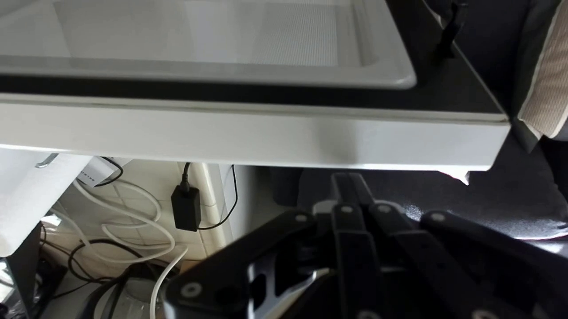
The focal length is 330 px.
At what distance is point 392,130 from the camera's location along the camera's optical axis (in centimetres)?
14.5

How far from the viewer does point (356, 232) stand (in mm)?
104

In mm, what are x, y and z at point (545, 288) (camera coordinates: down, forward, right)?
(36, 91, 73)

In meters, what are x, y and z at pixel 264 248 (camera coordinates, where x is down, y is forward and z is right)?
(0.028, 0.102, -0.007)

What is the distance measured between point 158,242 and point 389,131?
80.0 centimetres

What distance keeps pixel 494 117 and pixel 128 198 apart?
74.6cm

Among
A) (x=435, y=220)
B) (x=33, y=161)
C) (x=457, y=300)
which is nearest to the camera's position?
(x=457, y=300)

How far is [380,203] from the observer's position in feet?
0.43

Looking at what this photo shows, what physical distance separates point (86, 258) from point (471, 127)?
102.1 centimetres

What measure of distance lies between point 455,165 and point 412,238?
0.235ft

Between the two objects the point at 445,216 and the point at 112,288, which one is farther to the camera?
the point at 112,288

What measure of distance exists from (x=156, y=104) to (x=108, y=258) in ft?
2.90

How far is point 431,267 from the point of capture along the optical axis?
8.7cm

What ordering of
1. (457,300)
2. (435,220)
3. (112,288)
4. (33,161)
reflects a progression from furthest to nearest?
(112,288), (33,161), (435,220), (457,300)

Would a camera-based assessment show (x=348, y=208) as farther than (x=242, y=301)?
Yes

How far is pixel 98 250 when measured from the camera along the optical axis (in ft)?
2.85

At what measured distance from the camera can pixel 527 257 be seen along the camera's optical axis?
98 millimetres

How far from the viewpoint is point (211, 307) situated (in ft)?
0.28

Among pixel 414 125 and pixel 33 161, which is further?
pixel 33 161

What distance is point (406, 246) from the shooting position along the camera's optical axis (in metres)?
0.10

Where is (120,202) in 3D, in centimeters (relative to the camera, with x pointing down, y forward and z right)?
(9.7, 74.3, -37.6)

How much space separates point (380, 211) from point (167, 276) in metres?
0.87

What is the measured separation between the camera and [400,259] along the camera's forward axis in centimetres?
9.9
